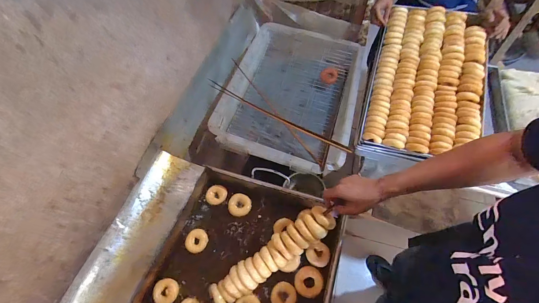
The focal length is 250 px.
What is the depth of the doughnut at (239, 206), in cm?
83.5
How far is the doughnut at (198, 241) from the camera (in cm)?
78.2
